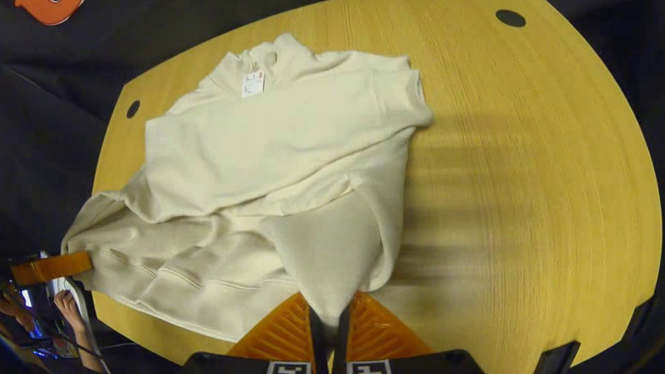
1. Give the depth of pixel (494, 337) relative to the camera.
8.4 in
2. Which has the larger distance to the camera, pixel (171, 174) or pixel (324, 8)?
pixel (324, 8)
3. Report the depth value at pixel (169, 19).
15.8 in
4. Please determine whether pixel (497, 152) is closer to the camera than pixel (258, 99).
yes
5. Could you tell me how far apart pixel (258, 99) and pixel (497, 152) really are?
13.2 in
